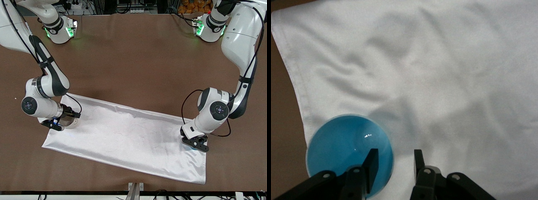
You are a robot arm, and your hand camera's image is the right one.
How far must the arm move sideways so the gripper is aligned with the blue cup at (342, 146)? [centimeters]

left 6.6

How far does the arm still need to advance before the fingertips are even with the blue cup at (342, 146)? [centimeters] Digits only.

3.1

